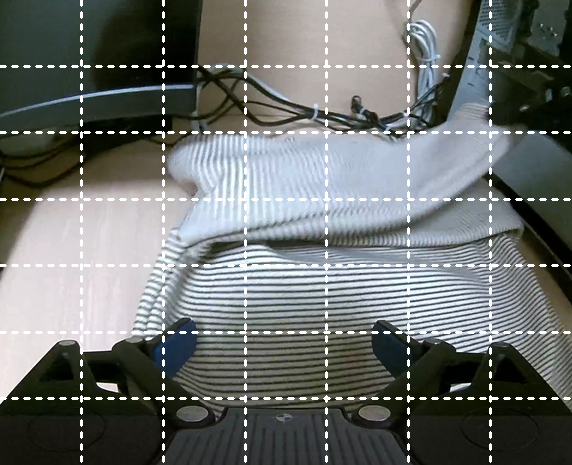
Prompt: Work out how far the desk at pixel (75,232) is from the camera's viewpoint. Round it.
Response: 19 centimeters

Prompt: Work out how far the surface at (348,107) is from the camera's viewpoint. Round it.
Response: 43 centimeters

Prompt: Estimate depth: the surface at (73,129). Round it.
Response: 27 centimeters

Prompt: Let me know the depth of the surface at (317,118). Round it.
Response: 39 centimeters

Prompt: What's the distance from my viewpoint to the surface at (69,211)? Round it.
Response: 20 centimeters

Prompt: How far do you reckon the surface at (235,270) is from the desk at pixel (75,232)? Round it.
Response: 13 centimeters

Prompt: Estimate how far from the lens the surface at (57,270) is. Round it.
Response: 16 centimeters

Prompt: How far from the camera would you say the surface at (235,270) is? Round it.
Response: 16 centimeters

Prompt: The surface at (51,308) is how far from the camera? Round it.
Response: 14 centimeters

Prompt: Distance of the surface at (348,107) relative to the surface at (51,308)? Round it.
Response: 43 centimeters

